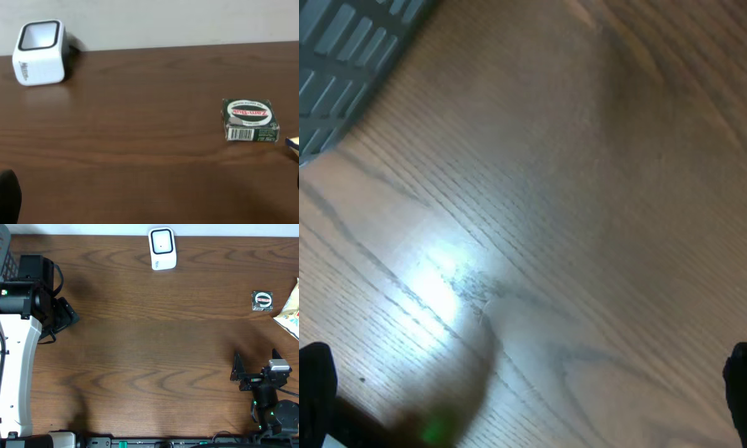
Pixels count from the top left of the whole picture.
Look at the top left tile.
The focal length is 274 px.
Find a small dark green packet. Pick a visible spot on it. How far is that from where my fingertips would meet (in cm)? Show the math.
Where the fingertips would meet: pixel (150, 187), depth ≈ 9.5 cm
Small dark green packet: pixel (252, 121), depth ≈ 34.0 cm
Forward = object depth − fingertip depth = 34.0 − 9.5 = 24.5 cm
Right of the fingertips ≈ 12.7 cm
Down from the fingertips ≈ 0.8 cm
Straight-line distance = √(forward² + right² + down²) = √(24.5² + 12.7² + 0.8²) = 27.6 cm
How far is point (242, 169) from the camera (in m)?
0.308
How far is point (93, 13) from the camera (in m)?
0.568
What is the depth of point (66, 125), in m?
0.401
